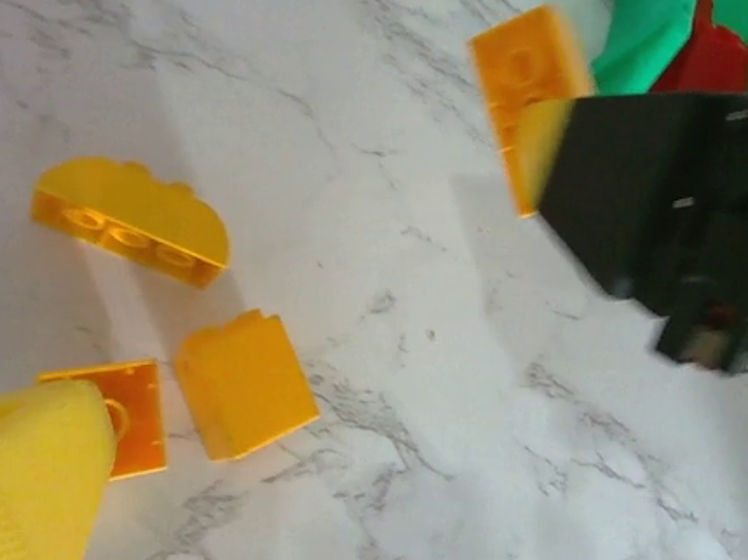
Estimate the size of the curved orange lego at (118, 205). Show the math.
Physical size ~ 6.1 cm
Opposite edges: (44, 175), (228, 250)
Apparent size = sqrt((228 - 44)**2 + (250 - 175)**2) = 199 px
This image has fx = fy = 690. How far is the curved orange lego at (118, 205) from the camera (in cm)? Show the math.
Distance = focal length * physical size / apparent size = 690 * 6.1 / 199 = 21.2 cm
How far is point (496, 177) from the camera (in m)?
0.354
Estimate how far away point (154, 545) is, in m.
0.221
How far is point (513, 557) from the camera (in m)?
0.288
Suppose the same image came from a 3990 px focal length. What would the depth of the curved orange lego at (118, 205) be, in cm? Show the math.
Distance = focal length * physical size / apparent size = 3990 * 6.1 / 199 = 122.3 cm
